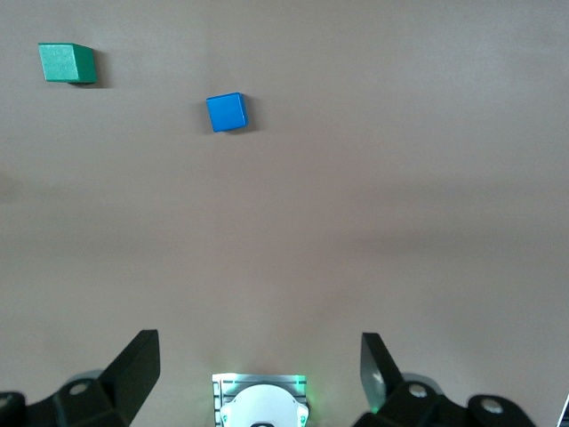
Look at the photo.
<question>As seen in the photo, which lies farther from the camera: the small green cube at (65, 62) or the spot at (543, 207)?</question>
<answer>The spot at (543, 207).</answer>
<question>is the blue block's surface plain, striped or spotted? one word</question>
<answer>Plain</answer>
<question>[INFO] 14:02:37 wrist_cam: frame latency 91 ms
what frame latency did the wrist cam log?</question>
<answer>The log shows a frame latency of 91 ms.</answer>
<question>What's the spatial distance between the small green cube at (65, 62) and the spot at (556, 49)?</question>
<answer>About 72.6 cm.</answer>
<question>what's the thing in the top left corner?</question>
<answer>It's a small green block.</answer>
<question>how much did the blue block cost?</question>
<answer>Can't tell from the photo.</answer>
